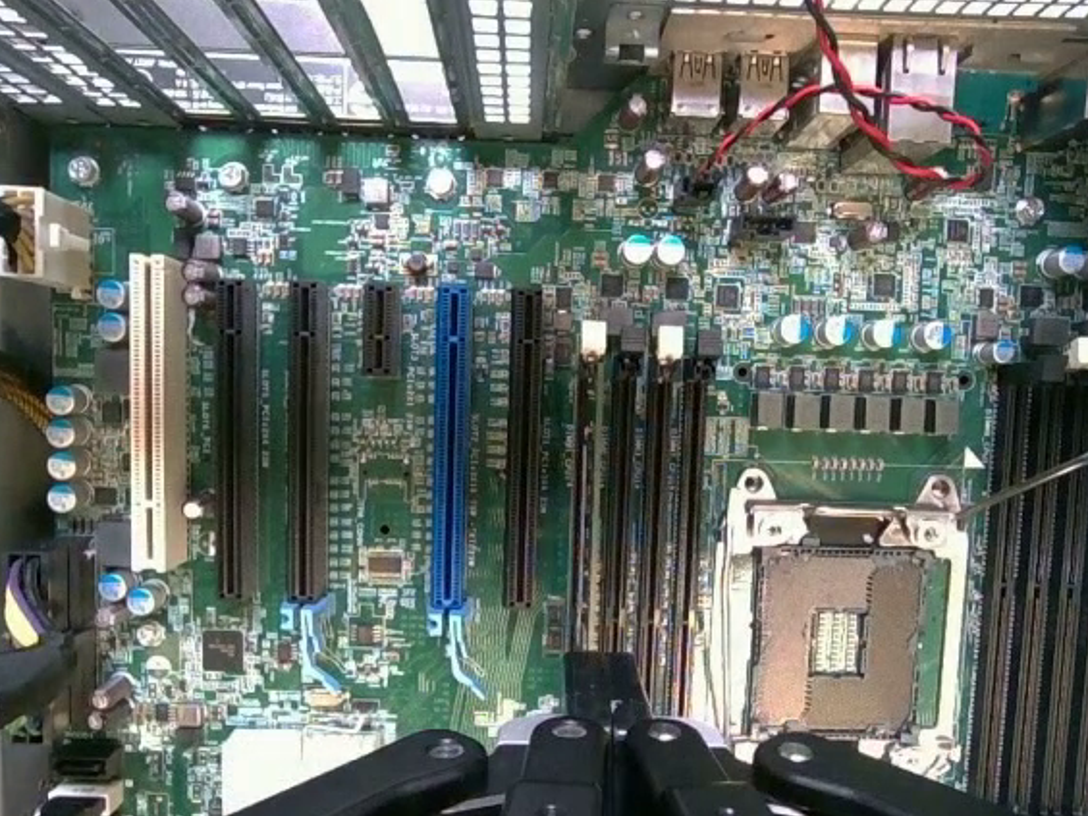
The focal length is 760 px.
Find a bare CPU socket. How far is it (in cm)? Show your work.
Pixel: (849, 635)
Endpoints: (761, 635), (915, 645)
Size in the image = √((915 - 761)² + (645 - 635)²) = 154 px
Actual size ≈ 4.7 cm
Distance = focal length × actual size / size in the image = 760 × 4.7 / 154 = 23.2 cm
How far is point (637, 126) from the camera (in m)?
0.212
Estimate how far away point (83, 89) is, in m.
0.189
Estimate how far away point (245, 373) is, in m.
0.215
